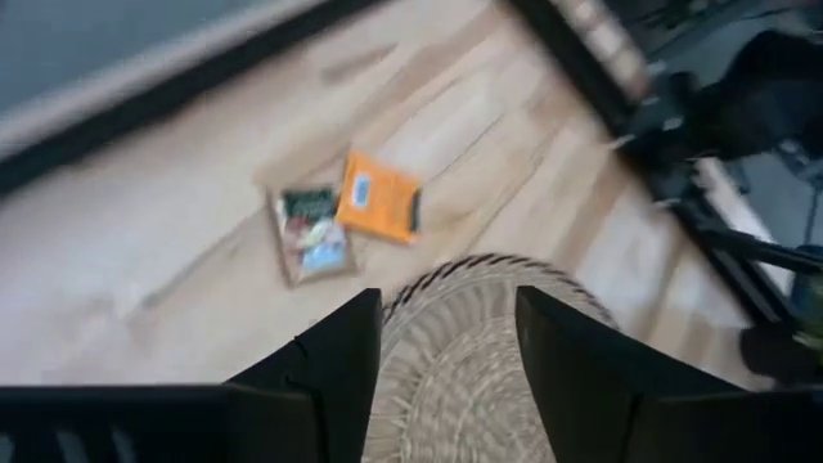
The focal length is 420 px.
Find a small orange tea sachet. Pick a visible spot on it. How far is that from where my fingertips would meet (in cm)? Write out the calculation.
Where the fingertips would meet: at (452, 308), depth ~ 11.0 cm
Small orange tea sachet: at (378, 207), depth ~ 36.5 cm
Ahead = object depth - fingertip depth = 36.5 - 11.0 = 25.5 cm
Right of the fingertips ~ -4.1 cm
Down from the fingertips ~ -4.4 cm
Straight-line distance = sqrt(ahead**2 + right**2 + down**2) = sqrt(25.5**2 + (-4.1)**2 + (-4.4)**2) = 26.2 cm
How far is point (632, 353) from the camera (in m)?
0.069
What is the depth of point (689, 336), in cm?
53.3
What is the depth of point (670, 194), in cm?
56.5
